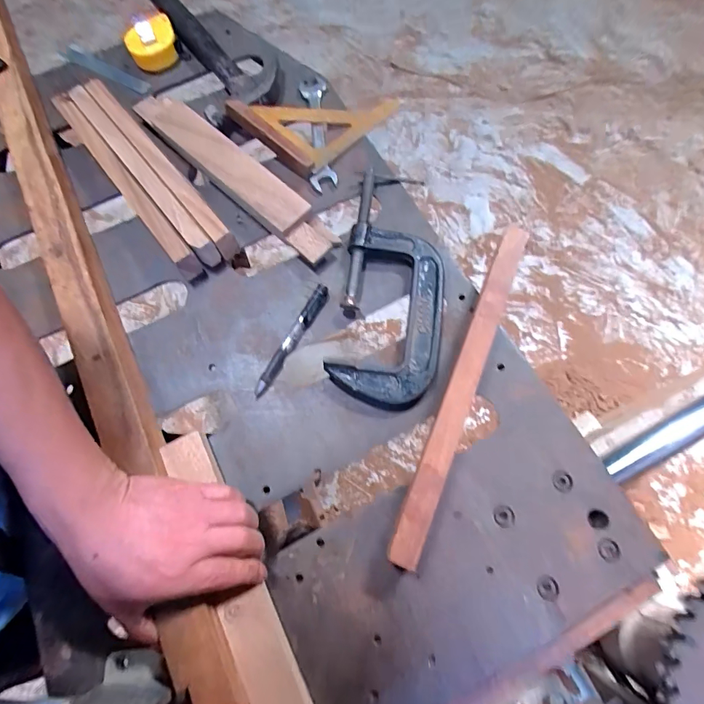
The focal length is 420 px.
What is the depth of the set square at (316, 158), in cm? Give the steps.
Edges: (226, 111), (398, 110)
True size across the view ≈ 21.6 cm
Apparent size = √((398 - 226)² + (111 - 110)²) = 172 px
Distance = focal length × true size / apparent size = 420 × 21.6 / 172 = 52.7 cm
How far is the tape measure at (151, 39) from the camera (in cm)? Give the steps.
Edges: (141, 18), (167, 69)
True size across the view ≈ 7.9 cm
Apparent size = √((167 - 141)² + (69 - 18)²) = 57 px
Distance = focal length × true size / apparent size = 420 × 7.9 / 57 = 58.2 cm
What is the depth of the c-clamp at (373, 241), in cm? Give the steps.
Edges: (397, 179), (354, 397)
True size across the view ≈ 23.4 cm
Apparent size = √((397 - 354)² + (397 - 179)²) = 222 px
Distance = focal length × true size / apparent size = 420 × 23.4 / 222 = 44.3 cm
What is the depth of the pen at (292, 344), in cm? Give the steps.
Edges: (326, 287), (254, 394)
True size across the view ≈ 13.6 cm
Apparent size = √((326 - 254)² + (394 - 287)²) = 129 px
Distance = focal length × true size / apparent size = 420 × 13.6 / 129 = 44.3 cm
